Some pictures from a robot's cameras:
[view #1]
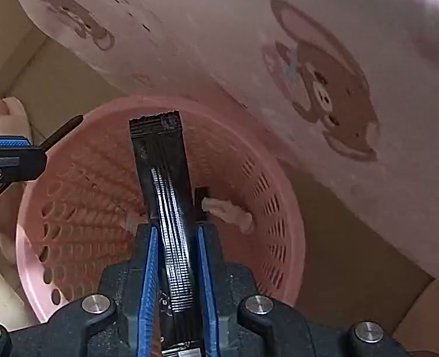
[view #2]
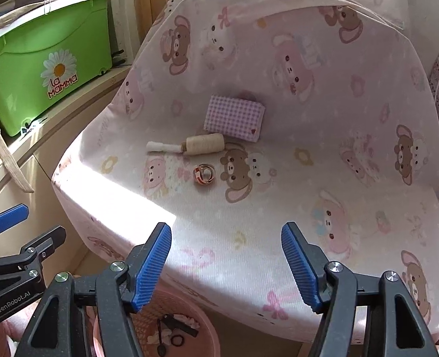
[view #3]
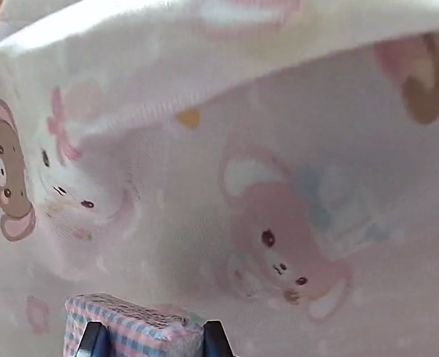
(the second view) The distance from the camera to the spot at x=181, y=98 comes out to 30.7 centimetres.
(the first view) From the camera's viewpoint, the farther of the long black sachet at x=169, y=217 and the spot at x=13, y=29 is the spot at x=13, y=29.
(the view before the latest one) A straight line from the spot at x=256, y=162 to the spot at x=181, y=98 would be 16.0 centimetres long.
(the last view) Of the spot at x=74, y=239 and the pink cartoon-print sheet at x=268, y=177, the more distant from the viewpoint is the spot at x=74, y=239.
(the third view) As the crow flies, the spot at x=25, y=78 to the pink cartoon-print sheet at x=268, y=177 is 12.6 centimetres.
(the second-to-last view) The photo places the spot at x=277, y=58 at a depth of 21.7 centimetres.
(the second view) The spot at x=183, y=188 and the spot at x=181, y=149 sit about 5.9 centimetres from each other.
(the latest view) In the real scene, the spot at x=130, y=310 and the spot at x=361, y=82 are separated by 11.0 centimetres, point to point.
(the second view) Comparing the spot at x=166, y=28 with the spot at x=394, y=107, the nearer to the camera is the spot at x=394, y=107.
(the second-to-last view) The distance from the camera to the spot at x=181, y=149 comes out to 26.4 centimetres.
